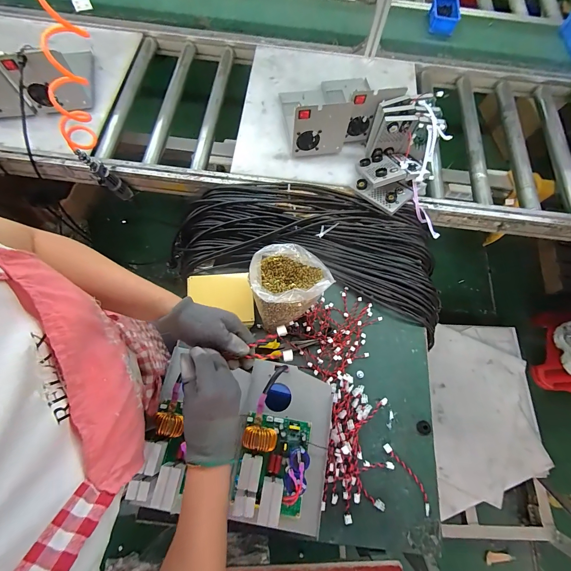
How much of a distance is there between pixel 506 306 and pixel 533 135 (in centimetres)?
98.1

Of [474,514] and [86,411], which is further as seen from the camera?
[474,514]

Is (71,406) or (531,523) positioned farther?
(531,523)

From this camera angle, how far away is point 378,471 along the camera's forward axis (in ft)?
2.02

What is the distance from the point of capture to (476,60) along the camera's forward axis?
3.577ft

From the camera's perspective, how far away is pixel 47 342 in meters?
0.25

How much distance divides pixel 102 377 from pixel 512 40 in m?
1.71

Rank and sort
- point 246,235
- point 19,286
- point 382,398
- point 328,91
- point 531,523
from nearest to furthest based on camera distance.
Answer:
point 19,286 < point 382,398 < point 246,235 < point 328,91 < point 531,523

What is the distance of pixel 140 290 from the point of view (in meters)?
0.39

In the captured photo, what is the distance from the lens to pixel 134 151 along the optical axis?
1.17m

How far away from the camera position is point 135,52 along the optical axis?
107.0 centimetres

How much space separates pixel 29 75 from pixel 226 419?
1052 millimetres

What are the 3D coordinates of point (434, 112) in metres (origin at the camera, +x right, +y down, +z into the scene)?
(0.402, -0.465, 0.785)

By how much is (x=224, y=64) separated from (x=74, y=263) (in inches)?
40.32

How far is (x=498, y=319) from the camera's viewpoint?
5.111 ft

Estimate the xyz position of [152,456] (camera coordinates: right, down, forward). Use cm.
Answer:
(-21.7, 27.9, 47.6)

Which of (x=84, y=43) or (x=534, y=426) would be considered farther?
(x=534, y=426)

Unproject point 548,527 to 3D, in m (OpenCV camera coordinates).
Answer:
(0.970, 0.893, 1.073)

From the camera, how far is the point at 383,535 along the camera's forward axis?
0.58 meters

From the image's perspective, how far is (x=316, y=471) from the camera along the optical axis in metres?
0.54

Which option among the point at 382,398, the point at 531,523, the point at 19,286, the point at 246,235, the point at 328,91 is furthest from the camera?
the point at 531,523

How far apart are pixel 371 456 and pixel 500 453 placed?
85.4 centimetres

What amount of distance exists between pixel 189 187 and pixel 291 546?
1.07m
